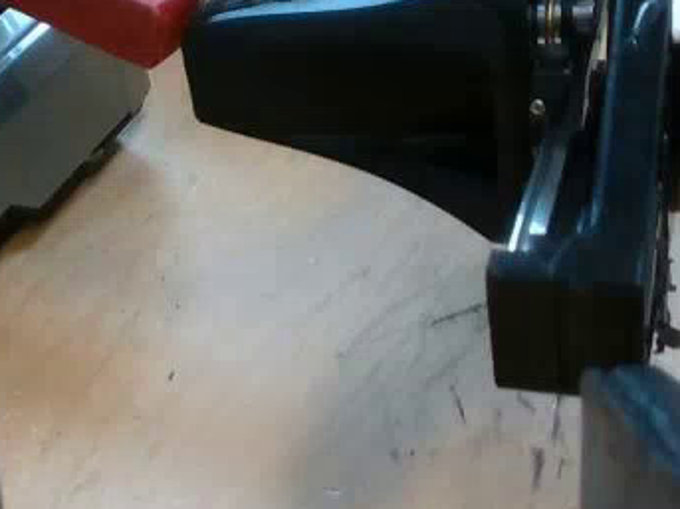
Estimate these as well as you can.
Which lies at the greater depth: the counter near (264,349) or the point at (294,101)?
the counter near (264,349)
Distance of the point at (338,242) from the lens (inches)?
approximately 15.8 in
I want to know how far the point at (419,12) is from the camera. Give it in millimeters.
approximately 196 mm
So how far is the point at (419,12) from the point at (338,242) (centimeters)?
approximately 20.8 cm
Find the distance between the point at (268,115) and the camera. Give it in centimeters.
approximately 22.4 cm
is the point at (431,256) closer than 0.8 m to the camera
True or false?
true
